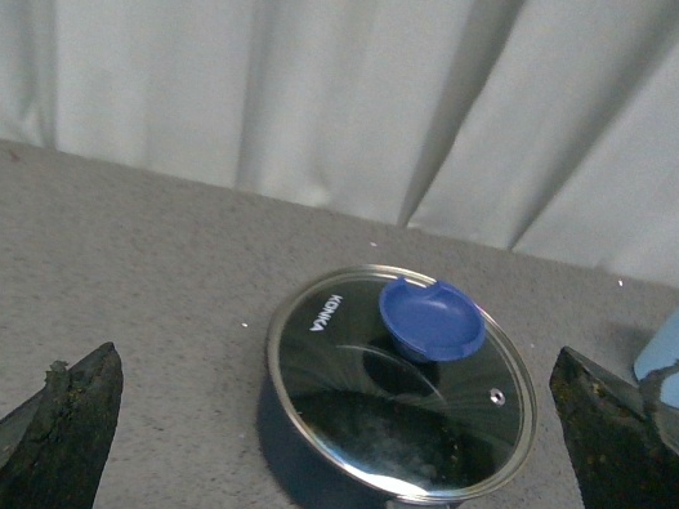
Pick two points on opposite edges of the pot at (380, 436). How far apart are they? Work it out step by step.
True size ≈ 15.3 cm
Opposite edges: (267, 353), (518, 470)
Size in the image = √((518 − 267)² + (470 − 353)²) = 277 px
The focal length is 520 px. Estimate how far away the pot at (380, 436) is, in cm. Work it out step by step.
Distance from the camera = focal length × true size / size in the image = 520 × 15.3 / 277 = 28.7 cm
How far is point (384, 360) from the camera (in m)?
0.317
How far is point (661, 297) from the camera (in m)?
0.578
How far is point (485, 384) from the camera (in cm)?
31.7
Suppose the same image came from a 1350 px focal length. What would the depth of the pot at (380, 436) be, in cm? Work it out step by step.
Distance from the camera = focal length × true size / size in the image = 1350 × 15.3 / 277 = 74.6 cm
